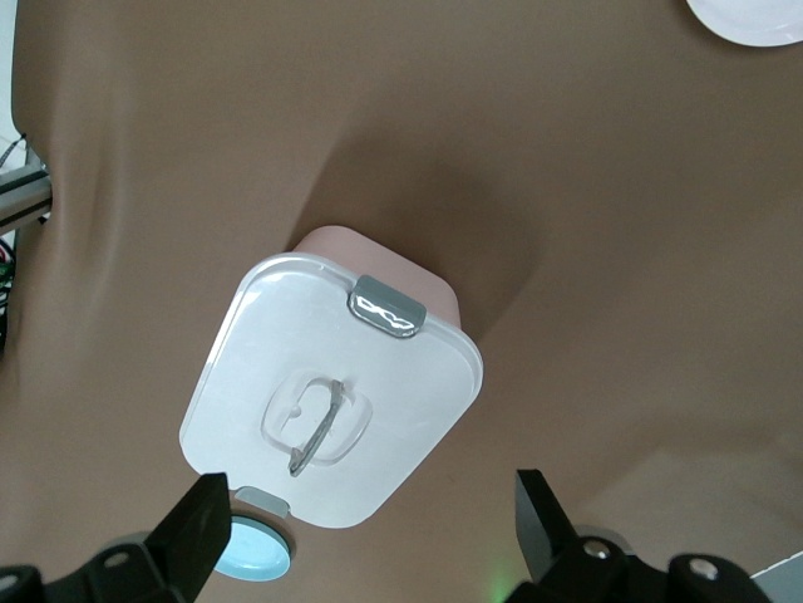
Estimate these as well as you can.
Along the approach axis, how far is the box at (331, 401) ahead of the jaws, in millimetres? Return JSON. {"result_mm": 294}
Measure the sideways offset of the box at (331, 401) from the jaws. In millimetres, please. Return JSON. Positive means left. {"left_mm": 55}
